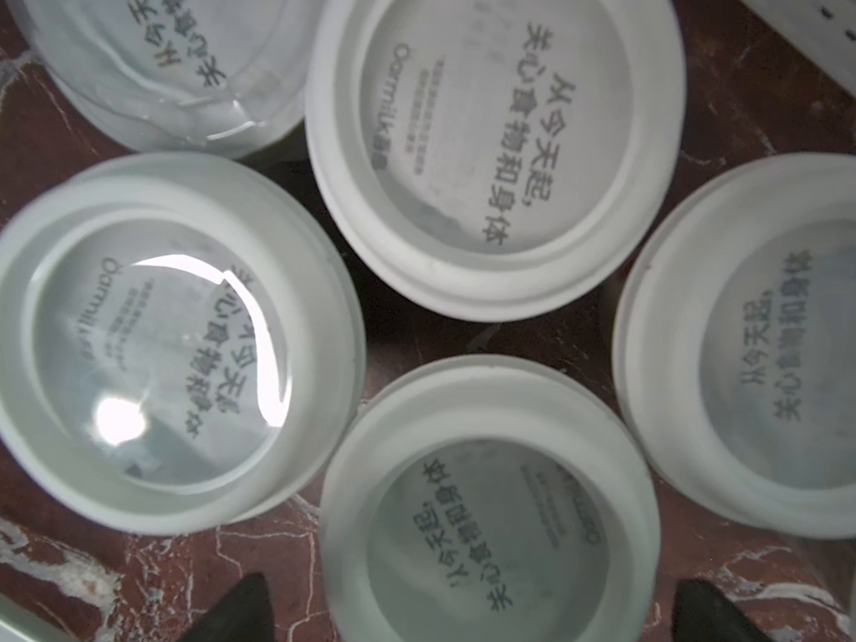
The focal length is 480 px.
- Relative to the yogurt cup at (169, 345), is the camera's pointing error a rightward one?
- yes
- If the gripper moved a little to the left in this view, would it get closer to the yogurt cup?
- yes
